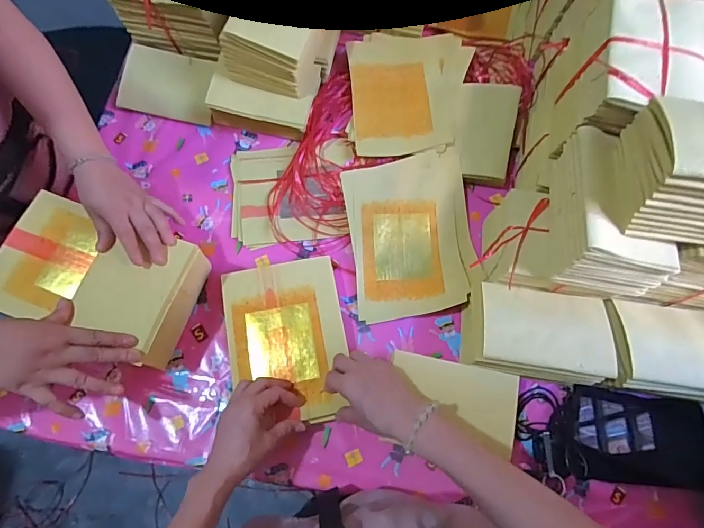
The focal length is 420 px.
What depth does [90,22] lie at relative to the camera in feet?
3.355

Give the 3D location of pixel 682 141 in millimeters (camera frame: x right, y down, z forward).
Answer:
(303, -112, 387)

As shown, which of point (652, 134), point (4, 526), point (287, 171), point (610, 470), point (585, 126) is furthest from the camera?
point (4, 526)

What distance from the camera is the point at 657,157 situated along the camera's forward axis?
408 mm

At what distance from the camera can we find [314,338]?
1.934ft

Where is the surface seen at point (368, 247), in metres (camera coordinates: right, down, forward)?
(0.026, -0.026, 0.650)

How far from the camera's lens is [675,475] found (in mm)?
559

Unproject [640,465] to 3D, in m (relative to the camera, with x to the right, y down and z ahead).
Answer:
(0.388, 0.271, 0.568)

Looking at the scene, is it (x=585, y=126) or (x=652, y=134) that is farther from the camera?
(x=585, y=126)

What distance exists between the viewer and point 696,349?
0.523 m

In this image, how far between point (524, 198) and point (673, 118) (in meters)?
0.206

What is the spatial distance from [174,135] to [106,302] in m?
0.334

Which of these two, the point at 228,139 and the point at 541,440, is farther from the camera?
the point at 228,139

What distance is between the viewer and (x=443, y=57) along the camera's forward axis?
0.731m

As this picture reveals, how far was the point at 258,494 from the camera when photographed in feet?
4.018

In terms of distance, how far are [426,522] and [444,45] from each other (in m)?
0.728

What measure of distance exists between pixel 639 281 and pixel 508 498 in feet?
0.996

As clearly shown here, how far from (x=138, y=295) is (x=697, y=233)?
631 mm

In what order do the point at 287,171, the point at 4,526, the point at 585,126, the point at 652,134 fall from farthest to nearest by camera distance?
the point at 4,526, the point at 287,171, the point at 585,126, the point at 652,134

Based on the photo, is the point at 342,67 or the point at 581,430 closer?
the point at 581,430

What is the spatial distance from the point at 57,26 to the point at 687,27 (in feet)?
3.993

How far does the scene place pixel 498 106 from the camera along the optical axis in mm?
672

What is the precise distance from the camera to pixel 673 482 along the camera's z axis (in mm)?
556
